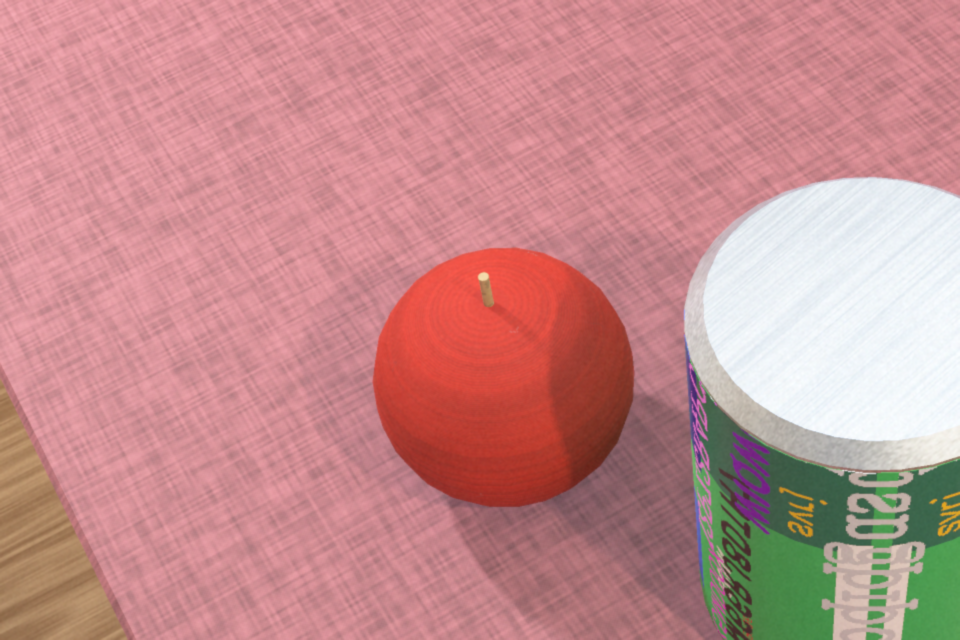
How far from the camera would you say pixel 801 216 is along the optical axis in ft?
1.227

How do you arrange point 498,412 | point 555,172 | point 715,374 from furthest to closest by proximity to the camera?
point 555,172 → point 498,412 → point 715,374

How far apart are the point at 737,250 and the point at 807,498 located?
0.053 m

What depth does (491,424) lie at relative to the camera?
427 mm

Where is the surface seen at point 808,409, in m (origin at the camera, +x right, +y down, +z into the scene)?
(0.063, 0.017, 0.345)

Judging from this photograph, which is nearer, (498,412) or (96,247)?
(498,412)

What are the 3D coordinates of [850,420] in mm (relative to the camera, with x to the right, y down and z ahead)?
(70, 19, 342)

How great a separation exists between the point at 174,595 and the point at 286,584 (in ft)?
0.097

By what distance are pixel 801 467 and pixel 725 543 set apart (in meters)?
0.053

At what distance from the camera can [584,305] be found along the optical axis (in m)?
0.439

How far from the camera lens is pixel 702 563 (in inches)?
16.74

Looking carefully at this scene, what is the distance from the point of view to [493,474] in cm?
43.4

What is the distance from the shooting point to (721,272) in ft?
1.207

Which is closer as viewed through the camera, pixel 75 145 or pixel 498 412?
pixel 498 412

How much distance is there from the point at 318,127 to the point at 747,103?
5.22 inches

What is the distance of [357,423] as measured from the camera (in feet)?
1.615

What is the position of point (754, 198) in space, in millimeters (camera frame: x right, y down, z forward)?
(80, -35, 523)

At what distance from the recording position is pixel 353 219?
538 millimetres

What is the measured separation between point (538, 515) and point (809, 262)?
0.424 feet

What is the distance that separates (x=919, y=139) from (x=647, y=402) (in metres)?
0.121

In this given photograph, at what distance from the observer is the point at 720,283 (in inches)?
14.41

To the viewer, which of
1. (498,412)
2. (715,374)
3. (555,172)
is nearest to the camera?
(715,374)

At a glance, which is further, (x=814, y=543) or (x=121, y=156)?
(x=121, y=156)
